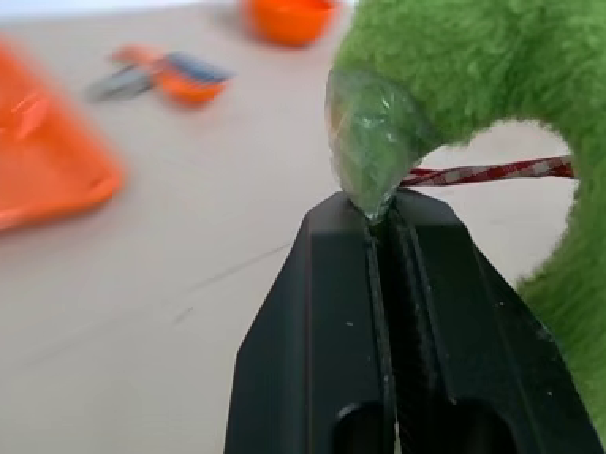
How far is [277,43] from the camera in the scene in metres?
0.70

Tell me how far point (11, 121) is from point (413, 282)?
0.42 metres

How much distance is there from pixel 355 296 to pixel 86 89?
1.628 feet

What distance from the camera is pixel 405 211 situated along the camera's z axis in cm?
8.4

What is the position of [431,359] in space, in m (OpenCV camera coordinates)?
(0.013, 0.013, 0.062)

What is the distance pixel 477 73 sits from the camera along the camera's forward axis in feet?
0.25

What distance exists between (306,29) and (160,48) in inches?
6.06

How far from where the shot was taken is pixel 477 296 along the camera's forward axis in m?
0.07

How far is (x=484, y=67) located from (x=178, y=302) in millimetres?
290

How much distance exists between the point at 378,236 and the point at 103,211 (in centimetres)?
34.4

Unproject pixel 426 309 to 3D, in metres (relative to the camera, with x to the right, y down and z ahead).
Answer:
(0.013, 0.009, 0.067)

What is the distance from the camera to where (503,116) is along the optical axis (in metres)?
0.08

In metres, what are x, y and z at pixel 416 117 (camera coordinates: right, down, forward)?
(0.014, -0.014, 0.078)

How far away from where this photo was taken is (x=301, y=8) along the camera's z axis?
0.69 m

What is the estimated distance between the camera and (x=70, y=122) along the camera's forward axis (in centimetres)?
41.9

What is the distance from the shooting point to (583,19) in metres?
0.07

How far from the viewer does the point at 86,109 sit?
48.8cm
